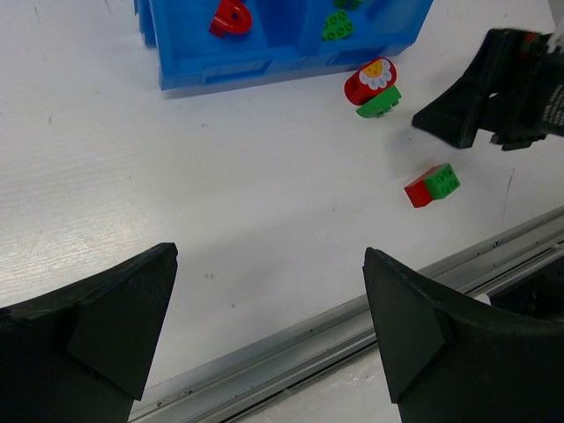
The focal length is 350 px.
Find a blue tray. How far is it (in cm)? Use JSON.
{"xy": [283, 48], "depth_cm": 35.1}
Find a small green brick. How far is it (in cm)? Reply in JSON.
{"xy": [337, 28], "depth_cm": 42.6}
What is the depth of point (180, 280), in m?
0.35
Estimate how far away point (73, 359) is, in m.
0.08
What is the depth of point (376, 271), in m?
0.13
